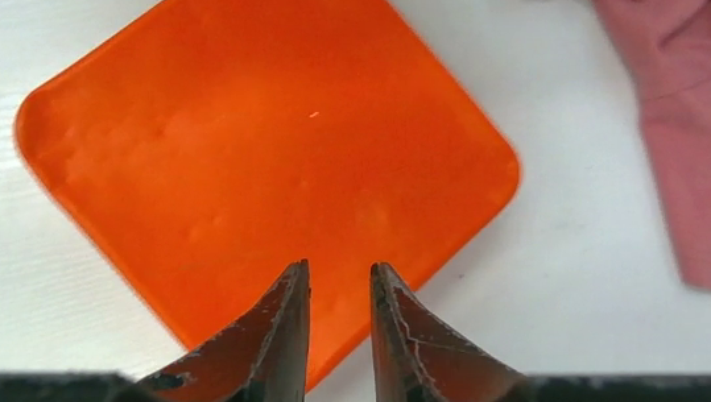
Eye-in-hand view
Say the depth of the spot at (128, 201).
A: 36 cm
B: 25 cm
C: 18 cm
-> B
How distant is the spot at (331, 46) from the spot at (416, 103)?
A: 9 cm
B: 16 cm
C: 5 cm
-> C
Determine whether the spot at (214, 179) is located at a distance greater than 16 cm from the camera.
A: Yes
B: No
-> A
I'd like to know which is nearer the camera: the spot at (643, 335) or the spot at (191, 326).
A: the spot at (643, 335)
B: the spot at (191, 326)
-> B
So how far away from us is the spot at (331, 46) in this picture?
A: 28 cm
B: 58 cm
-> A
